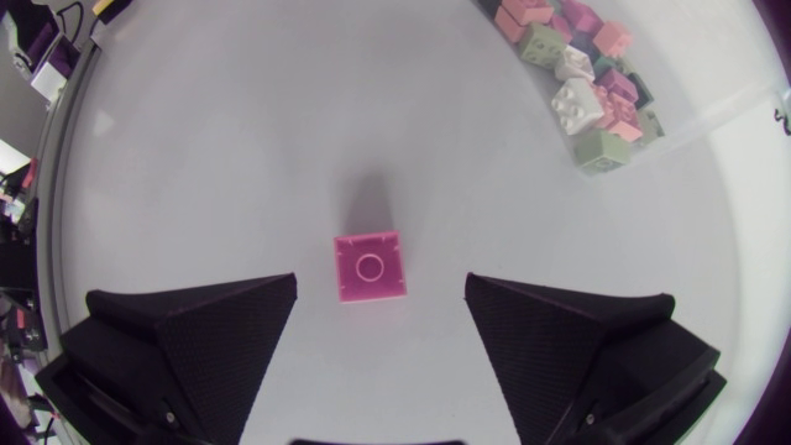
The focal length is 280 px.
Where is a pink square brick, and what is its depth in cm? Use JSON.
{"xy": [368, 266], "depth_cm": 13.3}
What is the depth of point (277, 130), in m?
0.171
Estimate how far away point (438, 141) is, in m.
0.172
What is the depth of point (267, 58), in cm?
18.8
